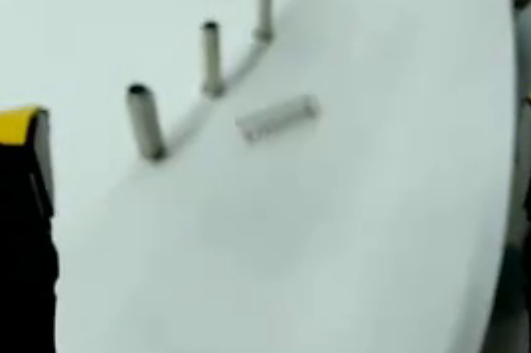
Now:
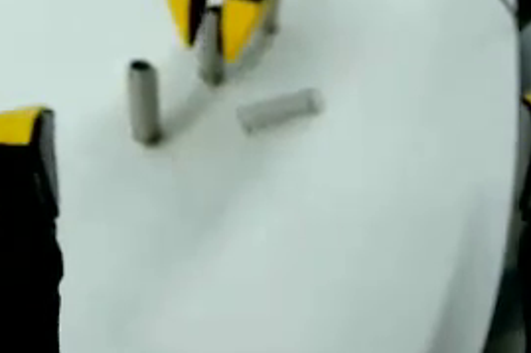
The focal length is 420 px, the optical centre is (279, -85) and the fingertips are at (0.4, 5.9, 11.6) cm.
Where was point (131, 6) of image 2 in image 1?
[130, 24]
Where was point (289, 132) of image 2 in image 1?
[289, 139]
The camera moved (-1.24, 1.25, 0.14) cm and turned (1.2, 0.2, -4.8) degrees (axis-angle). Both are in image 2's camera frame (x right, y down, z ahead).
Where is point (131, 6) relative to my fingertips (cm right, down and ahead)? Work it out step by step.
Match in image 1: (130, 24)
Lens distortion: too large to triangulate
Depth by eye ~ 32.3 cm
Right of the camera ~ -12.1 cm
Down from the camera ~ 7.5 cm
From the fingertips = (right, down, depth) - fingertips = (-12.1, 7.5, 32.3) - (0.4, 5.9, 11.6) = (-12.5, 1.6, 20.7) cm
Between the fingers? no
